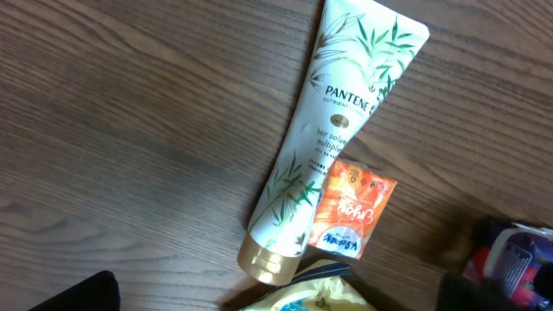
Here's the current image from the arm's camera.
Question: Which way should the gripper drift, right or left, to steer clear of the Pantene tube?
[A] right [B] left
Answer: B

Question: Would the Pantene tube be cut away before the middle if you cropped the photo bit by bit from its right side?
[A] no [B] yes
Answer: B

